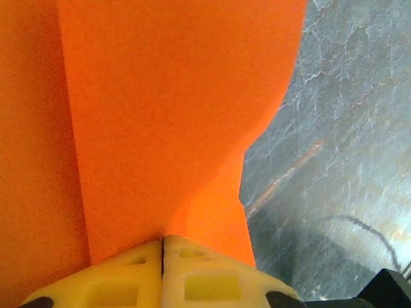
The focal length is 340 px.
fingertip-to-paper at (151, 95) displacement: 0 centimeters to the left, then 5 centimeters up, then 0 centimeters forward
